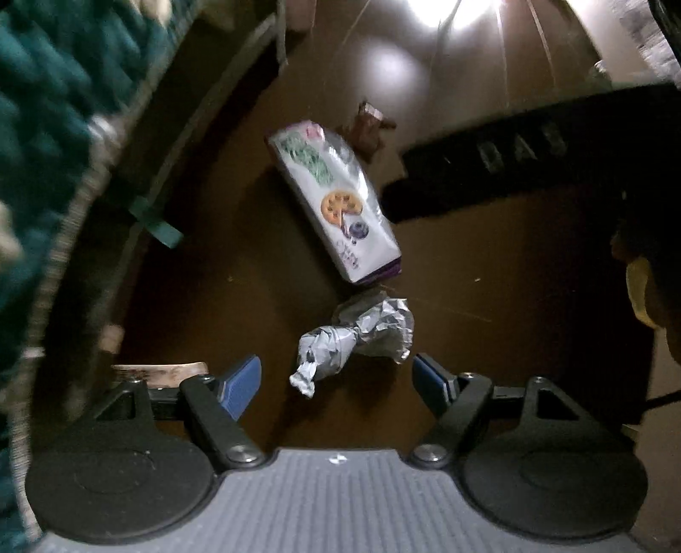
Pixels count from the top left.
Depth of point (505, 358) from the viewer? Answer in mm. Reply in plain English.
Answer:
The camera is separated from point (505, 358) by 326 millimetres.
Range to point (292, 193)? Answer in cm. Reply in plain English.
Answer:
From where the picture was taken, point (292, 193) is about 31.9 centimetres away.
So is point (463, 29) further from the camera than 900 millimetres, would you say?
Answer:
No
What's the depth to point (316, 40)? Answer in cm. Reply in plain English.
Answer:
Point (316, 40) sits 36.4 centimetres from the camera.
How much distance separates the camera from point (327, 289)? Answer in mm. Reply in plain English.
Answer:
The estimated depth of point (327, 289) from the camera is 309 millimetres.
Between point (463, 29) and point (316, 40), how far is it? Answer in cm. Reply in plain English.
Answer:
The vector from point (316, 40) to point (463, 29) has a length of 31.1 centimetres.
